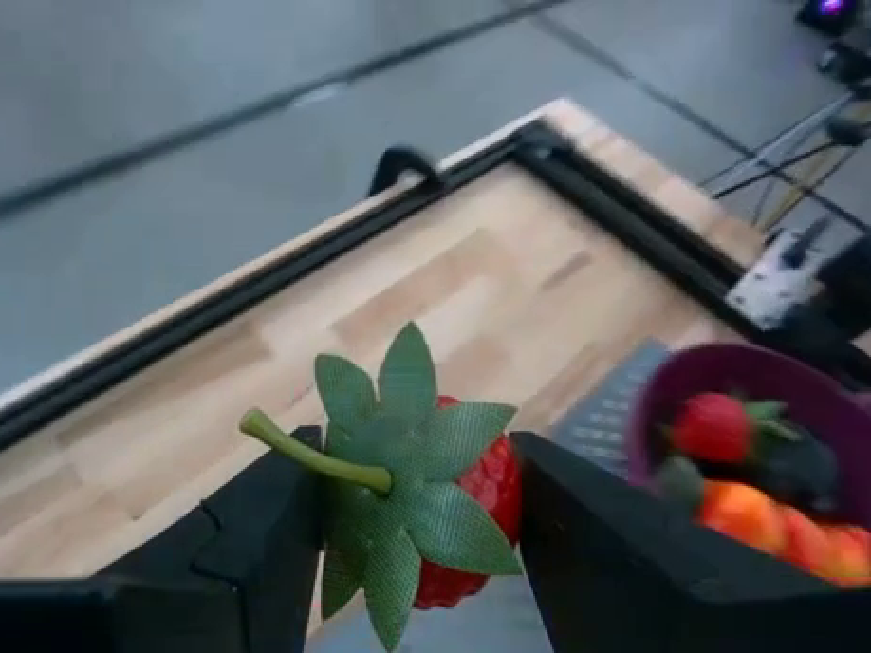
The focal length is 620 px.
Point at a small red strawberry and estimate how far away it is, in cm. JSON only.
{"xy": [716, 428], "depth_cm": 29.2}
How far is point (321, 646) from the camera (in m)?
0.39
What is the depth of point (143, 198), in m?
1.82
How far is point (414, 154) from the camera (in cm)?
64.2
